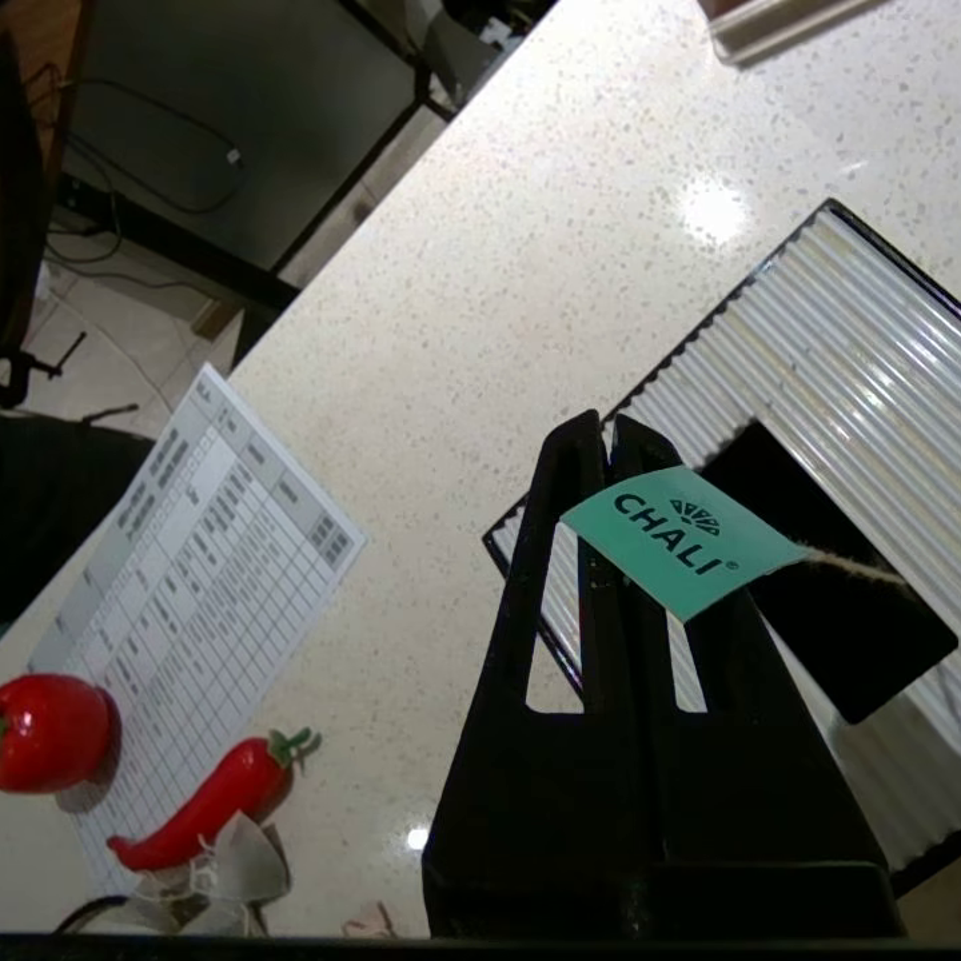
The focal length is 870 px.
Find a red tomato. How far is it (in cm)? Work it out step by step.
Location: (42, 725)
Endpoints: (42, 674), (42, 792)
Span in the image = 792 - 674 = 118 px
Actual span: about 7.1 cm
Depth = focal length * actual span / span in the image = 870 * 7.1 / 118 = 52.3 cm
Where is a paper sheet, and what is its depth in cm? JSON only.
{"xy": [231, 545], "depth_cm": 54.5}
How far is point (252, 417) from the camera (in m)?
0.560
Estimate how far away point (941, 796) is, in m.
0.182
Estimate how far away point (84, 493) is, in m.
0.898
